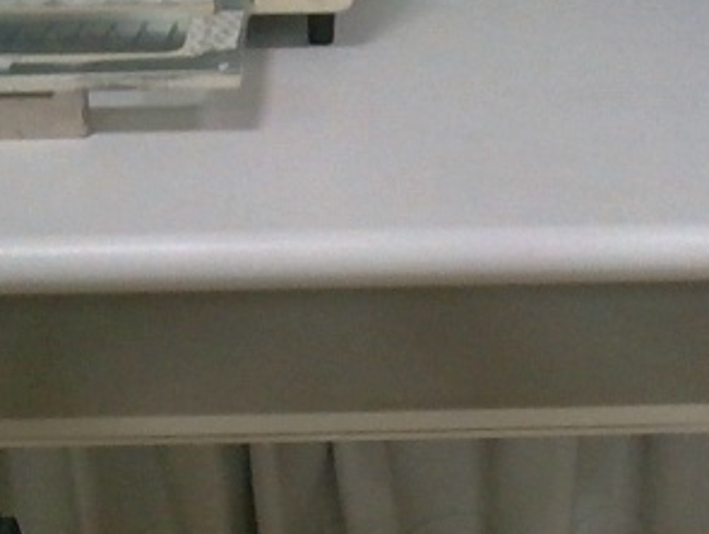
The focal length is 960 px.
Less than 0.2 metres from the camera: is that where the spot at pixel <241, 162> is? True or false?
False
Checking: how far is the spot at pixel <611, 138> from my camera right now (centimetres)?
Roughly 54.0 centimetres
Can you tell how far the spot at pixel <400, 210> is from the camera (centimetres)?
Roughly 44.5 centimetres
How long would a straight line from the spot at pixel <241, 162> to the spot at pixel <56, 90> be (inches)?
Roughly 4.0 inches
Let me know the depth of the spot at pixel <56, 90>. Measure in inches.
Roughly 18.9 inches
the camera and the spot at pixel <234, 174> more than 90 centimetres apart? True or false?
False
